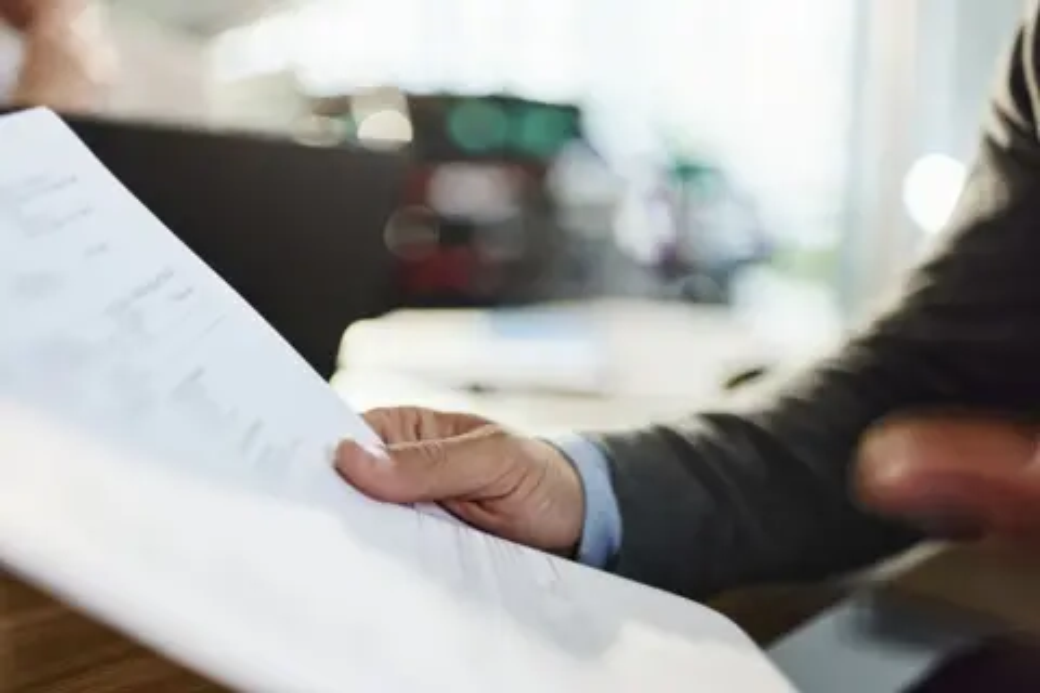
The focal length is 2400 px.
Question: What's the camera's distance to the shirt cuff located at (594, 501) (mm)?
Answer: 1369

